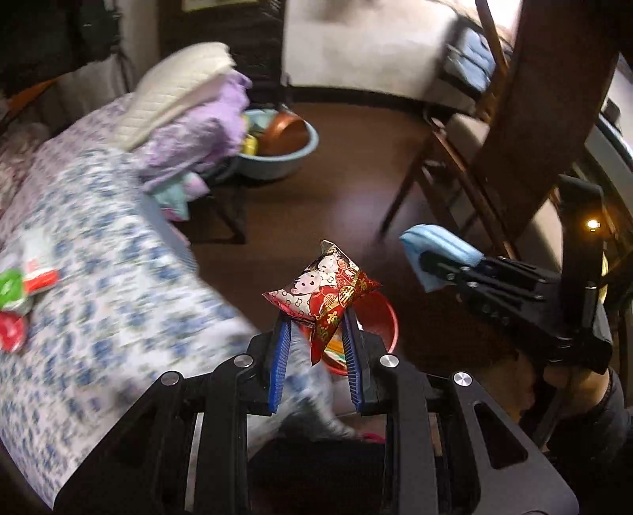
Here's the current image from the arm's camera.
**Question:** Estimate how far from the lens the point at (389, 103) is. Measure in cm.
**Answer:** The point at (389, 103) is at a depth of 139.4 cm.

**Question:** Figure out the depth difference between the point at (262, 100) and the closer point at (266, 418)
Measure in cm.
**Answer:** Subtracting the depth of the point at (266, 418) from that of the point at (262, 100) gives 91.5 cm.

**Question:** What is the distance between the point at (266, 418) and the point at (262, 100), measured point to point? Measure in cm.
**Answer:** The 3D distance between the point at (266, 418) and the point at (262, 100) comes to 129.6 cm.

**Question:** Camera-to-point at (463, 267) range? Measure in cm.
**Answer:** The camera sees the point at (463, 267) at a depth of 16.7 cm.

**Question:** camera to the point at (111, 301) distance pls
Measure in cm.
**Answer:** Seen from the camera, the point at (111, 301) lies at a depth of 14.6 cm.

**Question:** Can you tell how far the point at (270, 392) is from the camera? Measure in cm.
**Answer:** The distance between the camera and the point at (270, 392) comes out to 6.7 cm.

